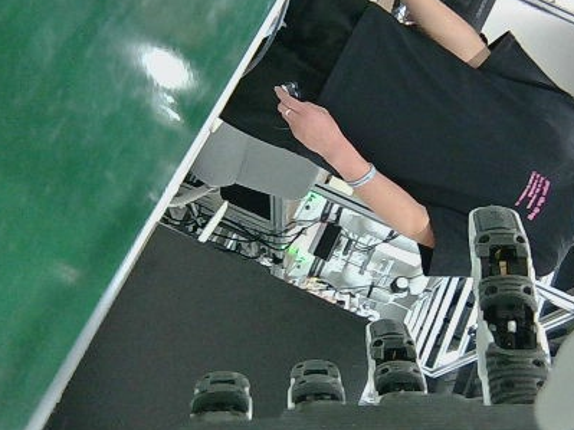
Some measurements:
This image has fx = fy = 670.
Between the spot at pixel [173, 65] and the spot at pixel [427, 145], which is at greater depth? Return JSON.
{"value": "spot at pixel [427, 145]"}
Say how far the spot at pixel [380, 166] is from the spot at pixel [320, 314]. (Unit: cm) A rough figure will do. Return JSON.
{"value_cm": 66}
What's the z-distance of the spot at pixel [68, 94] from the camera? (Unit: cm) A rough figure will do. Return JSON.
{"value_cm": 15}
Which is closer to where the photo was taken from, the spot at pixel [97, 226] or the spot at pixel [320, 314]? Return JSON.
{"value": "spot at pixel [97, 226]"}
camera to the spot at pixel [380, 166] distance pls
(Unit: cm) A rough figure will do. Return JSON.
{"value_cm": 122}
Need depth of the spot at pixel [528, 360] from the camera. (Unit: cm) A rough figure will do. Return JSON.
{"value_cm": 19}
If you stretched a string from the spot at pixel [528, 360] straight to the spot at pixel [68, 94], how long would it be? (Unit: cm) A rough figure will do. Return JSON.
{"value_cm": 14}
